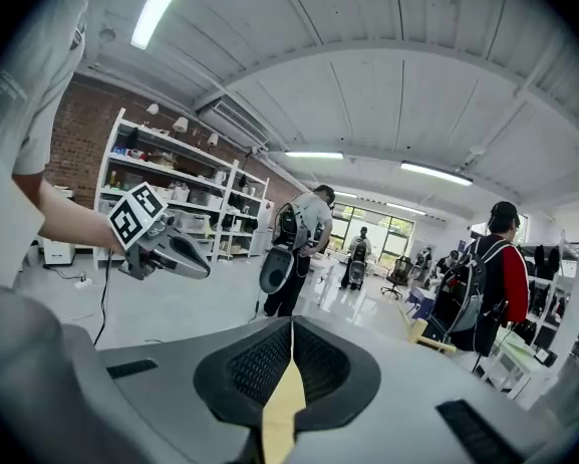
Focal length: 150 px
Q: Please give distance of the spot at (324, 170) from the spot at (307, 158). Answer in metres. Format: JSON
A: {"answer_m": 0.73}
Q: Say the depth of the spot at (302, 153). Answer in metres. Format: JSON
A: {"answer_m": 2.72}
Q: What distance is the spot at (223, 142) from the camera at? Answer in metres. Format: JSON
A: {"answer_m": 2.80}
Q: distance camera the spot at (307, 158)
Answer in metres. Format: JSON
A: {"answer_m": 3.58}
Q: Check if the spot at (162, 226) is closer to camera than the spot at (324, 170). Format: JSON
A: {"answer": true}
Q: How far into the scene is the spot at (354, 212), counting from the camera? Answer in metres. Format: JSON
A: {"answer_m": 4.73}
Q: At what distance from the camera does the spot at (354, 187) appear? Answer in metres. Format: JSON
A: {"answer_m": 4.13}
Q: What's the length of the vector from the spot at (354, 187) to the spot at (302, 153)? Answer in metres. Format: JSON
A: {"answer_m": 2.18}
